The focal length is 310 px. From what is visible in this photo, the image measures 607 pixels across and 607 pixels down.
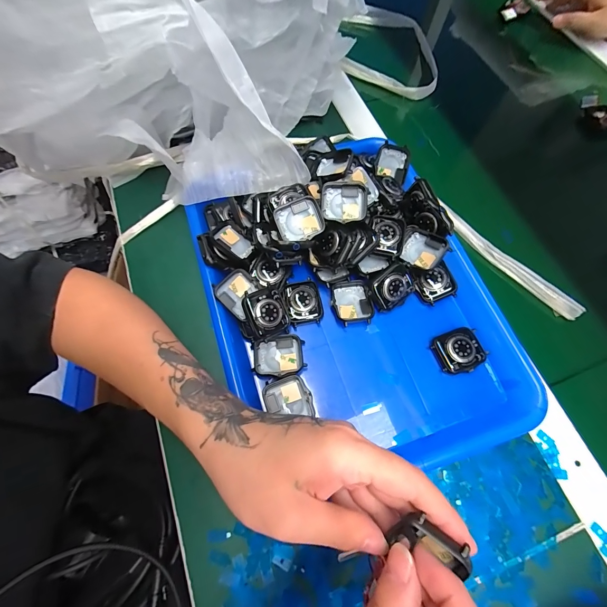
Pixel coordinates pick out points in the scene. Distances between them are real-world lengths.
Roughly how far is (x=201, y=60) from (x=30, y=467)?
38.4 cm

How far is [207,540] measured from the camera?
0.788 feet

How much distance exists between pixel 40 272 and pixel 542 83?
2.838ft

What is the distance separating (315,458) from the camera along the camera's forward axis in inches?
6.22

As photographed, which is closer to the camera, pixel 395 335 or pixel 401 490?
pixel 401 490

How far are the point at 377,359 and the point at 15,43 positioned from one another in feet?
1.270

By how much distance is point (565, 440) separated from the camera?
0.271 meters

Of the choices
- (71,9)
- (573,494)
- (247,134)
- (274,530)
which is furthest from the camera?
(247,134)

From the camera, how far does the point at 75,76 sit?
24.3 cm

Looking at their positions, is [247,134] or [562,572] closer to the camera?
[562,572]

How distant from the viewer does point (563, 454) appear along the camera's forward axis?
26.5 cm

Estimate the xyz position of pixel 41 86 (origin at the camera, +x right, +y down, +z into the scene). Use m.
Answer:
(-0.214, -0.177, 0.252)

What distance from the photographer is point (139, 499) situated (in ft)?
1.109

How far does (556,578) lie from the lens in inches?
9.26

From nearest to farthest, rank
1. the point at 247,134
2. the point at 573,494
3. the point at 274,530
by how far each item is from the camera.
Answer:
the point at 274,530 → the point at 573,494 → the point at 247,134

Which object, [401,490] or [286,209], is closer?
[401,490]

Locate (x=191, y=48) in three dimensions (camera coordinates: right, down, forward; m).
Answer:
(-0.085, -0.195, 0.236)

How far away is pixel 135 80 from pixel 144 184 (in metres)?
0.143

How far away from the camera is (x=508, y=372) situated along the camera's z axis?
0.277 meters

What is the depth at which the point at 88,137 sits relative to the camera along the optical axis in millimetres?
311

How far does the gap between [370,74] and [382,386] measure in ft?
1.381

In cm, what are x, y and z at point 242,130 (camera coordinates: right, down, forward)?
(-6.6, -18.7, 33.3)

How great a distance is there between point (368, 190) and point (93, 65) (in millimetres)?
242
